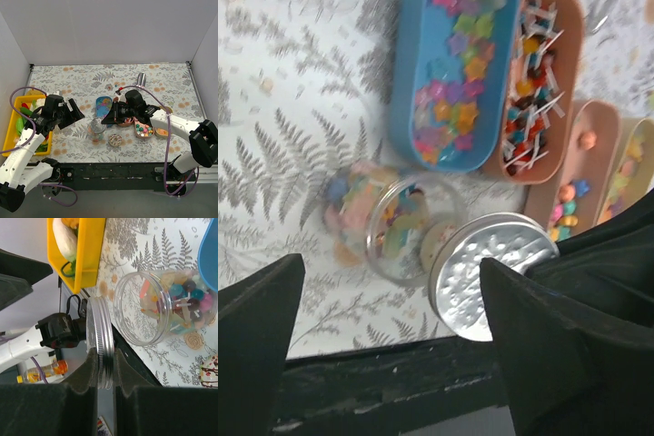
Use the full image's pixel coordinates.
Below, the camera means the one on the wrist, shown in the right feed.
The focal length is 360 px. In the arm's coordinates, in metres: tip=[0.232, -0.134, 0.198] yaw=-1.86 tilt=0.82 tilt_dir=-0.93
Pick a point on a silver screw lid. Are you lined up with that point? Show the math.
Silver screw lid: at (465, 282)
Where the gripper would land if it went straight down: (276, 198)
Error right in the picture ≈ 0.070 m
Error up in the picture ≈ -0.035 m
Picture right, in the arm's axes = (cos(yaw), sin(yaw)) = (cos(-1.86), sin(-1.86)) = (-0.285, -0.958)
Picture up, in the arm's axes = (-sin(yaw), cos(yaw)) = (0.958, -0.285)
Move = error right * picture right + error up * picture up = 0.070 * (-0.285, -0.958) + (-0.035) * (0.958, -0.285) = (-0.053, -0.057) m
Goal = tip + move = (0.232, -0.134) + (-0.053, -0.057) = (0.179, -0.191) m
Distance to move = sqrt((-0.053)^2 + (-0.057)^2) = 0.078 m
Lined up (within 0.02 m)? 0.078 >= 0.02, so no
